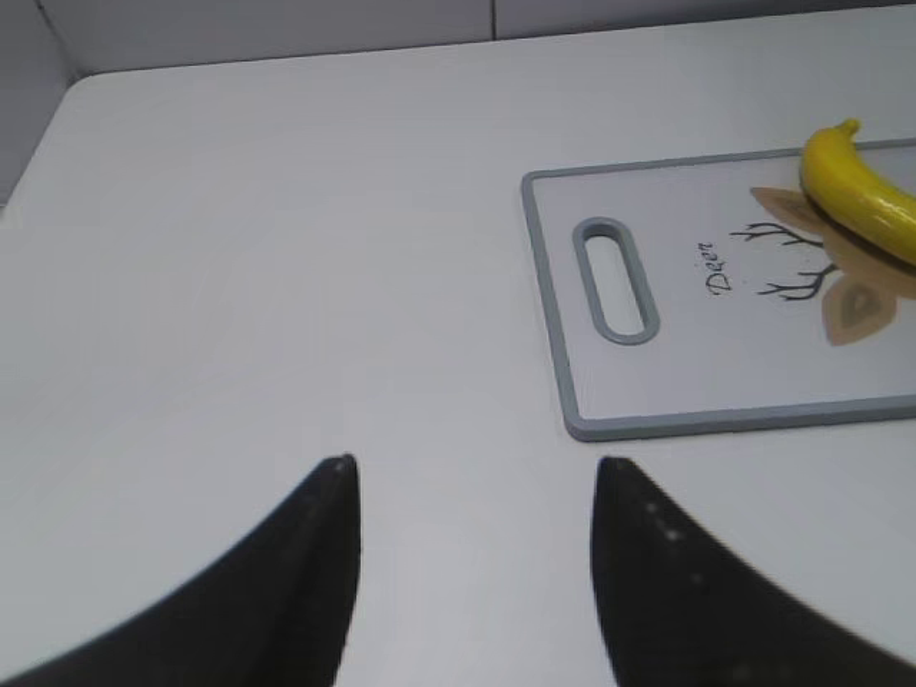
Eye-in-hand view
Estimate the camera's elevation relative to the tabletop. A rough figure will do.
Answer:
The camera is at 339mm.
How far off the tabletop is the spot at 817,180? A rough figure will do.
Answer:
Its height is 29mm.
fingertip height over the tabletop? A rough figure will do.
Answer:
I'd estimate 225mm.
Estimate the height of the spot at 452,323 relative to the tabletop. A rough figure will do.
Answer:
It's 0mm up.
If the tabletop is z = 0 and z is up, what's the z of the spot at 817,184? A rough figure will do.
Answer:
It's 27mm up.
